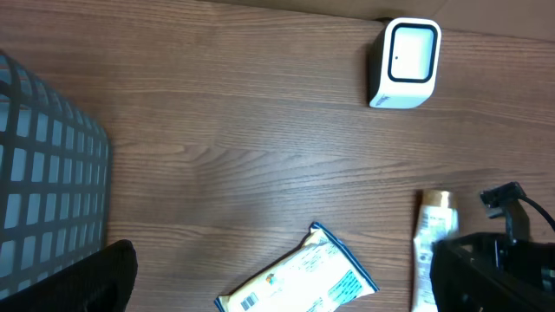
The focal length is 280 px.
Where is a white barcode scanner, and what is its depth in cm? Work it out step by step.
Position in the image: (403, 56)
Edge pixels: (400, 107), (406, 18)
Size in the image = sqrt((406 - 400)^2 + (107 - 18)^2) = 89 px
Real size: about 13.5 cm
Distance = focal length * real size / size in the image = 280 * 13.5 / 89 = 42.5 cm
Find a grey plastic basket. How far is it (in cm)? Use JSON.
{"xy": [55, 142], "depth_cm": 26.8}
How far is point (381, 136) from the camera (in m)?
0.482
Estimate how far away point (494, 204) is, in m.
0.363
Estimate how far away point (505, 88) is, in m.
0.517
